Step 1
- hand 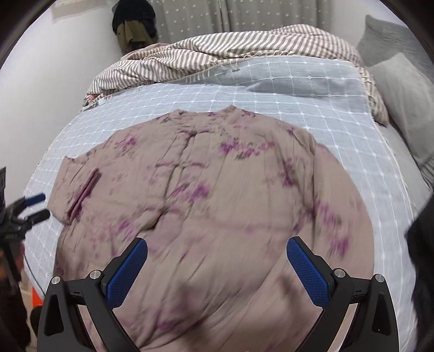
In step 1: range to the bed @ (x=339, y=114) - 16 inches.
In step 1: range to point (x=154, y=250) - 8 inches.
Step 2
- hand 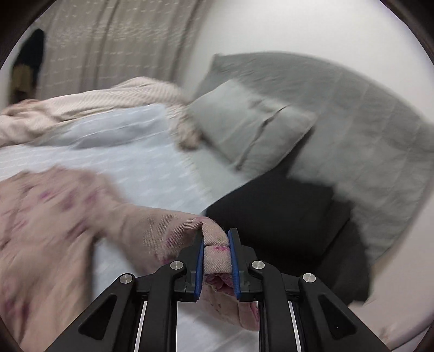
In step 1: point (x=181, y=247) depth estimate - 8 inches.
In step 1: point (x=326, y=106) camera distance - 17 inches.
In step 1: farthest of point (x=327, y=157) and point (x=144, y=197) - Point (x=144, y=197).
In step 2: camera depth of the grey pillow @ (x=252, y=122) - 24 inches.
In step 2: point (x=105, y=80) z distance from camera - 55 inches.
